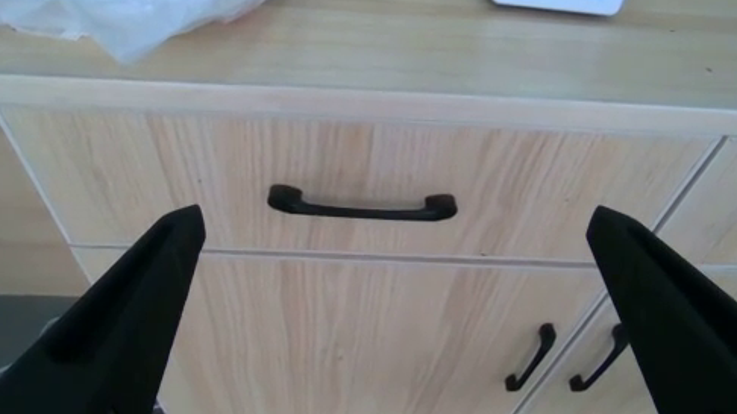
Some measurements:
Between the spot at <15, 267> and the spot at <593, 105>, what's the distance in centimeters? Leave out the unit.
124.1
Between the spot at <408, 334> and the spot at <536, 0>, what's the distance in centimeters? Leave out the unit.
32.4
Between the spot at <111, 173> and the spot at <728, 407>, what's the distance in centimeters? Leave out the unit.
36.4
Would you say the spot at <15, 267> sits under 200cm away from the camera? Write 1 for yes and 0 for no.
1
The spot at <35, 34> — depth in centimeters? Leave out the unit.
30.8
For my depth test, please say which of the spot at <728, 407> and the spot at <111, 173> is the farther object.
spot at <111, 173>
